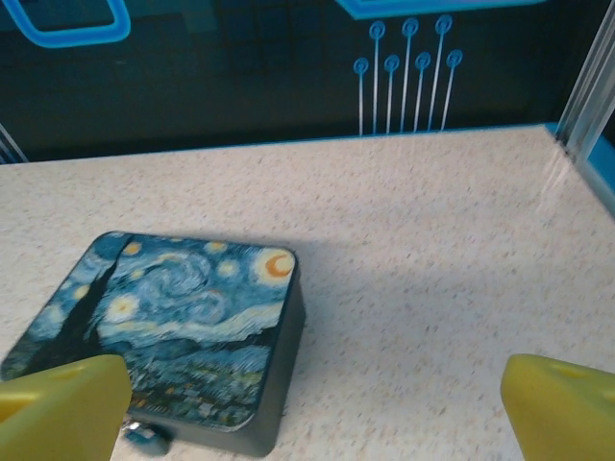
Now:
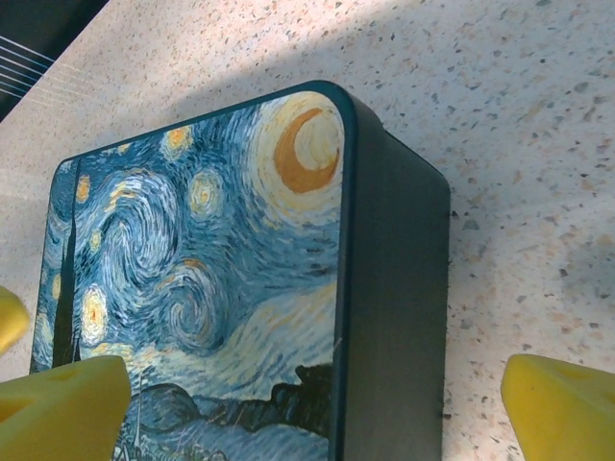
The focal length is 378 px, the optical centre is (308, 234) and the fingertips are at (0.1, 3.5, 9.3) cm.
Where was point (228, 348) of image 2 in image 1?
[227, 322]
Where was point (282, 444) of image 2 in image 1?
[247, 353]
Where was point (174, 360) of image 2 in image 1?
[190, 328]
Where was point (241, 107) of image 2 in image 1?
[255, 246]
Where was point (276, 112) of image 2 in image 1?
[269, 252]
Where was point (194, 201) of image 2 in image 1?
[221, 269]
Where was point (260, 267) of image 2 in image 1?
[252, 296]
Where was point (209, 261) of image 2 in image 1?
[225, 291]
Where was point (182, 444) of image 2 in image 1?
[186, 361]
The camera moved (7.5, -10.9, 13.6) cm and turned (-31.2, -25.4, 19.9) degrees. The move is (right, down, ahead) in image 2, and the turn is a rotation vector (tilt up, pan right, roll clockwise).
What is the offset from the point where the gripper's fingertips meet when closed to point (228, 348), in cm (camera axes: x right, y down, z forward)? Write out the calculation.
Match in image 1: (227, 322)
Lens distortion: small
Corrected for the turn = (227, 322) rotated by (31.2, 25.4, -19.9) degrees = (397, 103)
Disparity in y = 103 - 348 = -245 px
Pixels from centre = 103 - 234 = -131 px
Depth = (focal length × move down - pixels from centre × move ahead) / disparity = (378 × (-10.9) - (-131) × 13.6) / (-245) = (-4120.2 - (-1781.6)) / (-245) = -2338.6 / (-245) = 9.5 cm
Right of the camera = (x - centre x) × depth / focal length = (228 - 308) × 9.5 / 378 = -2.0 cm
Down from the camera = (y - centre y) × depth / focal length = (348 - 234) × 9.5 / 378 = 2.9 cm
Offset = (right, down, depth) - fingertips = (-2.0, 2.9, 9.5) - (0.1, 3.5, 9.3) = (-2.1, -0.6, 0.2) cm
Between the fingers? maybe
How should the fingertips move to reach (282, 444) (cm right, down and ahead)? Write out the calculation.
Match in image 1: (247, 353)
Lens distortion: small
Corrected for the turn = (247, 353) rotated by (31.2, 25.4, -19.9) degrees = (427, 126)
Disparity in y = 126 - 444 = -318 px
Pixels from centre = 126 - 234 = -108 px
Depth = (focal length × move down - pixels from centre × move ahead) / disparity = (378 × (-10.9) - (-108) × 13.6) / (-318) = (-4120.2 - (-1468.8)) / (-318) = -2651.4 / (-318) = 8.3 cm
Right of the camera = (x - centre x) × depth / focal length = (282 - 308) × 8.3 / 378 = -0.6 cm
Down from the camera = (y - centre y) × depth / focal length = (444 - 234) × 8.3 / 378 = 4.6 cm
Offset = (right, down, depth) - fingertips = (-0.6, 4.6, 8.3) - (0.1, 3.5, 9.3) = (-0.7, 1.1, -1.0) cm
Between the fingers? yes
